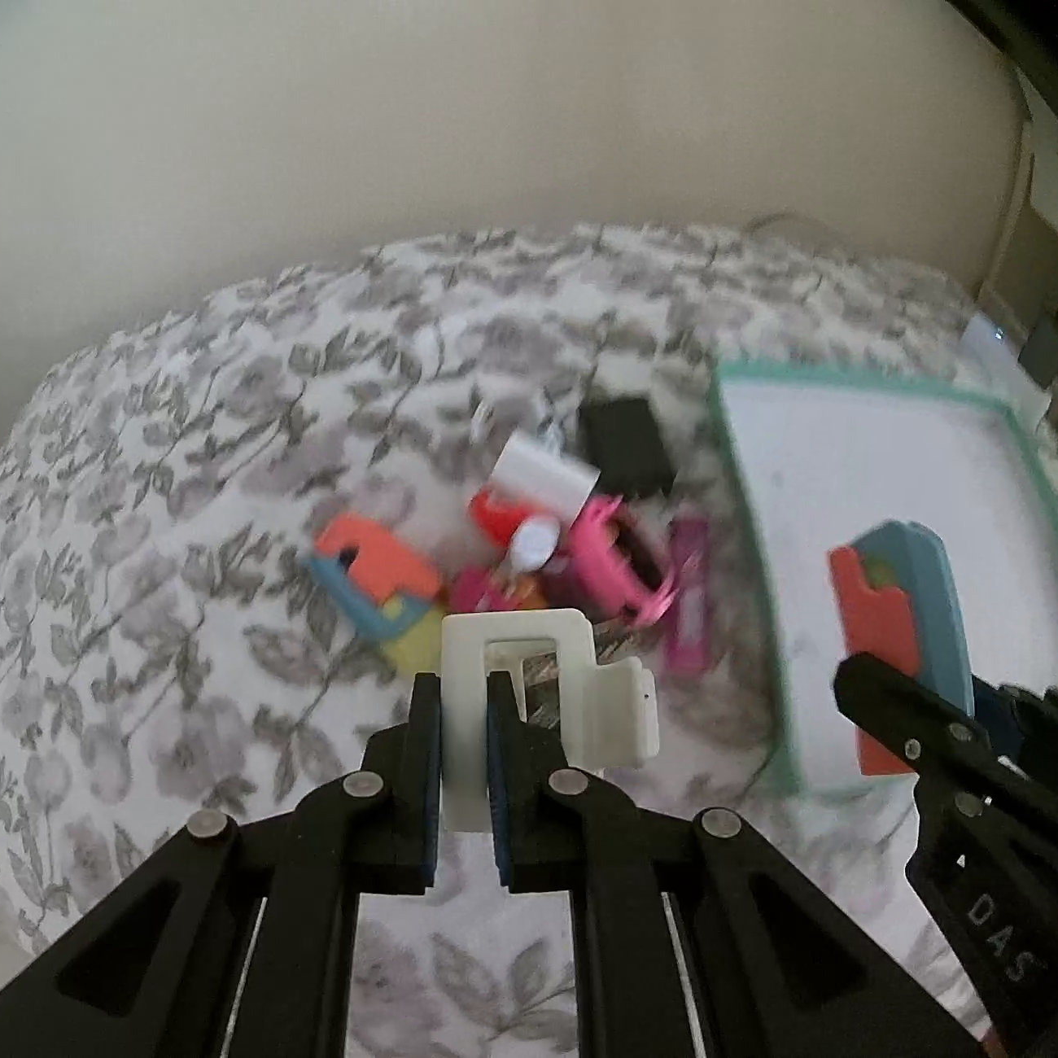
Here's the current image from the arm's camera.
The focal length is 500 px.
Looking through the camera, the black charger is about 24 cm away.
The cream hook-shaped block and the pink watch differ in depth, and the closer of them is the cream hook-shaped block.
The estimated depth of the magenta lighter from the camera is 21 cm.
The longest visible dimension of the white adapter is 4 cm.
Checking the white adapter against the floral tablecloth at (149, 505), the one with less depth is the white adapter.
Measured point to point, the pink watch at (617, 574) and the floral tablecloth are 34 cm apart.
